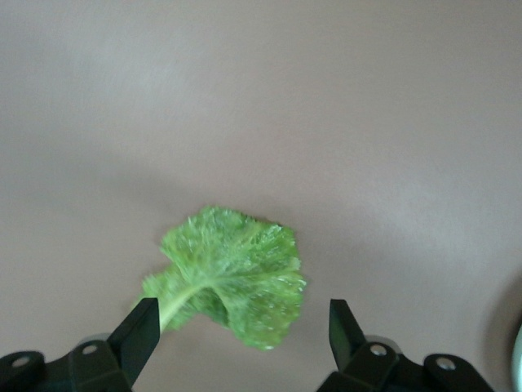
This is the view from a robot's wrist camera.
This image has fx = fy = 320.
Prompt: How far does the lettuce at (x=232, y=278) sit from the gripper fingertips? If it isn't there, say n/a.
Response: approximately 109 mm

